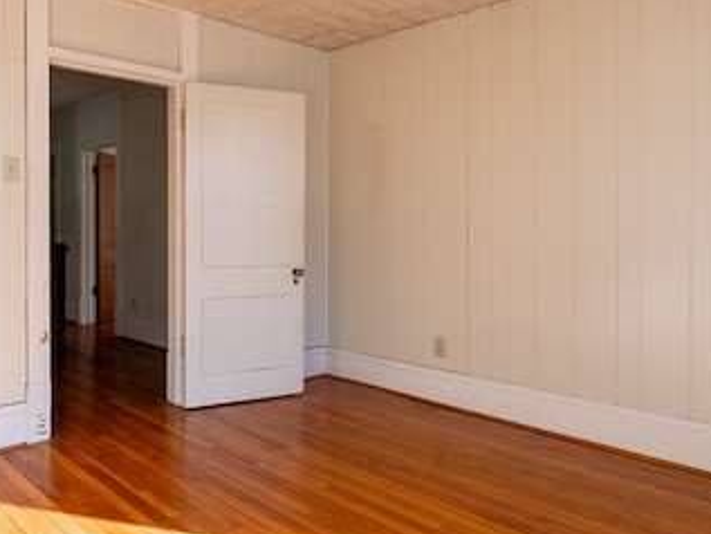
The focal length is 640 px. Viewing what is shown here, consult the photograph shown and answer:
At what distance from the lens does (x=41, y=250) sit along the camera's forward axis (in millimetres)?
3291

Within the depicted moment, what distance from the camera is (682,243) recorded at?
11.5 ft

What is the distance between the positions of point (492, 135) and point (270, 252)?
164 cm

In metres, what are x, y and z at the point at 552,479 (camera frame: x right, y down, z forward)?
(0.90, 0.99, 3.28)

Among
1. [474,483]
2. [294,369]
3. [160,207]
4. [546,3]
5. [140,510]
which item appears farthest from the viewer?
[160,207]

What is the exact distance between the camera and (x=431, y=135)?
4.43 meters

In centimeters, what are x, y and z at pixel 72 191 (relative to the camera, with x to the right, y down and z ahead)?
(-344, -91, 724)

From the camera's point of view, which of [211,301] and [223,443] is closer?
[223,443]

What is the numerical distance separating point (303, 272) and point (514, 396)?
1.62 m

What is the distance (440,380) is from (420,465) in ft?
3.78

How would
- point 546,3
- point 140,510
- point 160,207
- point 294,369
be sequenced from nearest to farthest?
point 140,510 < point 546,3 < point 294,369 < point 160,207

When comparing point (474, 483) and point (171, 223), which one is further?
point (171, 223)

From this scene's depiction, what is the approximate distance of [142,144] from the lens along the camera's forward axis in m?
5.97

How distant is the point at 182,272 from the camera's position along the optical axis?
13.2ft

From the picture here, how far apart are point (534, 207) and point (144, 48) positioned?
102 inches

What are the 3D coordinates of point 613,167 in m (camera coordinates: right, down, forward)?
(1.37, -0.56, 3.69)

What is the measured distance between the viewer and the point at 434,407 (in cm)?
442

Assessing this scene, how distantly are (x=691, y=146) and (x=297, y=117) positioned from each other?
2.36m

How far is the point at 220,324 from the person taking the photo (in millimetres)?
4171

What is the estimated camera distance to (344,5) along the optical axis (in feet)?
13.0

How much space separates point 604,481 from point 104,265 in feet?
19.1

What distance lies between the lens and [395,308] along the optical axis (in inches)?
185

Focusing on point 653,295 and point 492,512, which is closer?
point 492,512
